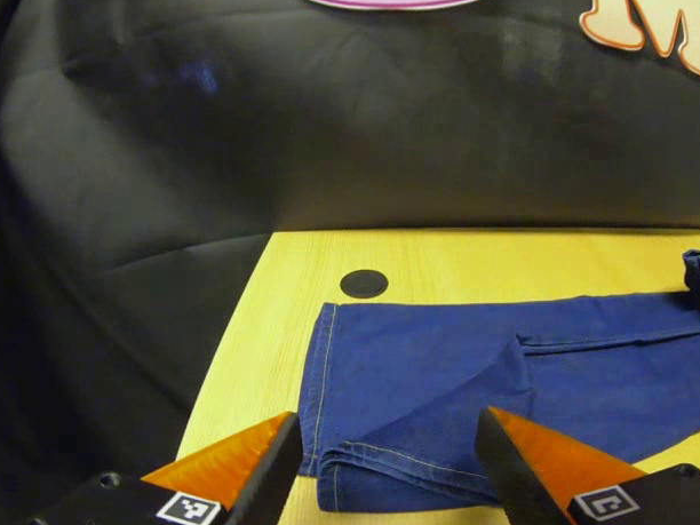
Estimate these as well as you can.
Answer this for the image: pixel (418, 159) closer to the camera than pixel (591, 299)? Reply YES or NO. NO.
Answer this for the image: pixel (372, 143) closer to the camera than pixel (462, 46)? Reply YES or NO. NO.
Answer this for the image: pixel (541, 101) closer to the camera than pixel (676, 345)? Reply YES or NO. NO.
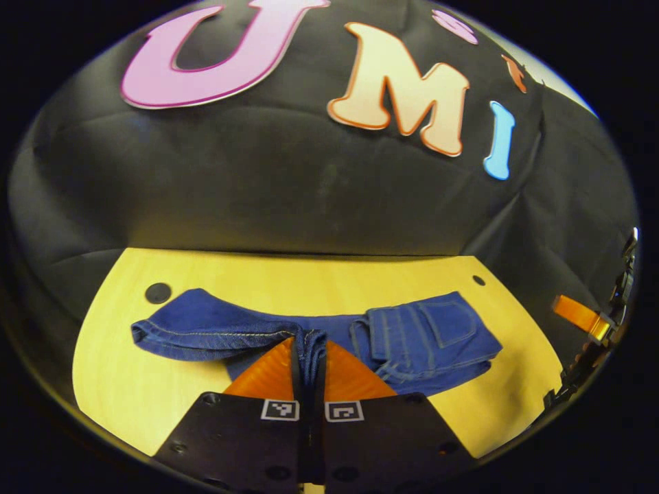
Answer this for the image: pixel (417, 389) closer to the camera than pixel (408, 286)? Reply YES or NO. YES.
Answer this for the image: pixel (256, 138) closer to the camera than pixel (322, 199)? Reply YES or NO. YES.
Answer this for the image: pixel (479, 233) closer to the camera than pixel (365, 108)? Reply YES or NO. NO.
